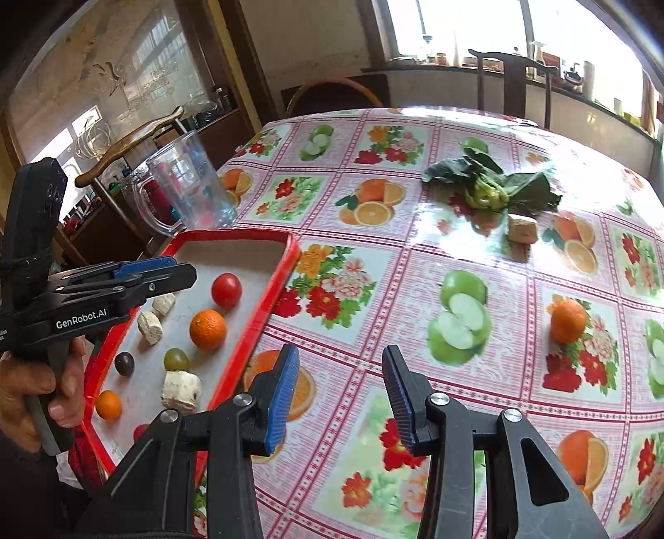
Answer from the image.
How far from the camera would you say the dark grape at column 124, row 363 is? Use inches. Close to 7.9 inches.
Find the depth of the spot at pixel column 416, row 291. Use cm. Estimated at 20.7 centimeters.
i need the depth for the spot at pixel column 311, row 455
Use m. Roughly 0.143 meters from the viewpoint.
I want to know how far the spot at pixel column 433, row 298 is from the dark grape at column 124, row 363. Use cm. Around 32.5 centimeters.
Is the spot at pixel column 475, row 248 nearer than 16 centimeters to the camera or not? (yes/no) no
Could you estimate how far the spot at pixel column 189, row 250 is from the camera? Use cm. I'd estimate 31.1 centimeters.
